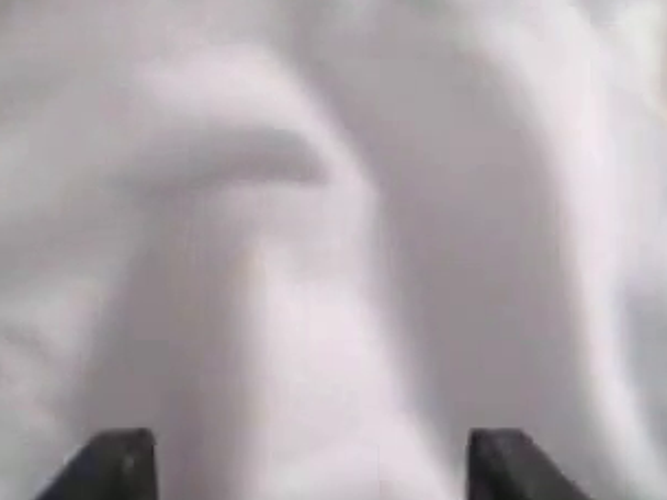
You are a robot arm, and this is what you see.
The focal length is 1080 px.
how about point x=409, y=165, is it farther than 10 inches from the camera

no

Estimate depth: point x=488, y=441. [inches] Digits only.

4.4

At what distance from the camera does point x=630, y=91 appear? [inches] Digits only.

8.4

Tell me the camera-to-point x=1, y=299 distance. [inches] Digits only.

7.4

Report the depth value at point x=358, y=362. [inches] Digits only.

8.2

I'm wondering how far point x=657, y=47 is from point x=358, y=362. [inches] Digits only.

3.4

